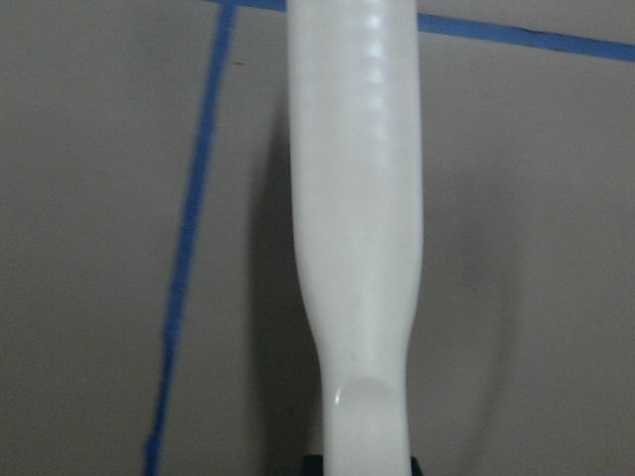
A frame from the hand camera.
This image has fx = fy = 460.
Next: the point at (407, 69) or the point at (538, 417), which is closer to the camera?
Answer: the point at (407, 69)
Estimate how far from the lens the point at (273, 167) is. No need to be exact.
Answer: 10 inches
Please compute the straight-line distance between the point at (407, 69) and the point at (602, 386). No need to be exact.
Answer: 9 inches
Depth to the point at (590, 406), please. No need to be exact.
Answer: 11 inches
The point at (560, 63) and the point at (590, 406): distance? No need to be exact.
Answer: 8 inches
